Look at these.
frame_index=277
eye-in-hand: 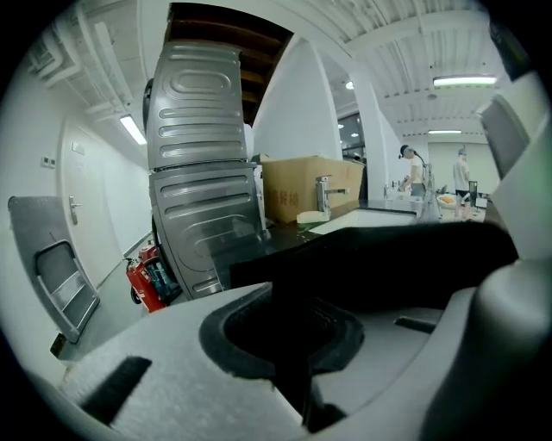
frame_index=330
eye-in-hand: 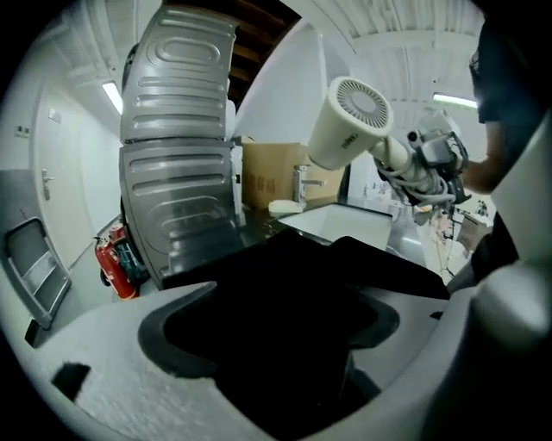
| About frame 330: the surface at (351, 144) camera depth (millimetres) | 106 |
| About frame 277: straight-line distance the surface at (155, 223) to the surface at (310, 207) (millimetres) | 756 |
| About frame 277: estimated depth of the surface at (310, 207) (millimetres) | 681 |
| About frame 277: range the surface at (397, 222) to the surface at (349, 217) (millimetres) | 237 |
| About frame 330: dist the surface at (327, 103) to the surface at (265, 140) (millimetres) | 1719 |
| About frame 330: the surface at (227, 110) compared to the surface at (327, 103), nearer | surface at (327, 103) |
